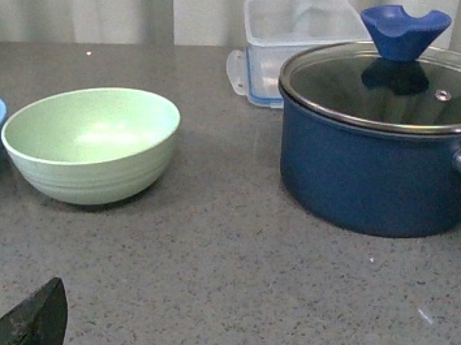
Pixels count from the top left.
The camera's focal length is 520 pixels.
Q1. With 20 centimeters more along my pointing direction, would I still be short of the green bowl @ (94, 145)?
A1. yes

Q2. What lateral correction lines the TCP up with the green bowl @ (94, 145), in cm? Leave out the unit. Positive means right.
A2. -12.6

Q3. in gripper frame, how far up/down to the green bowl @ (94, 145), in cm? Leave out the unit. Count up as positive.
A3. -13.5

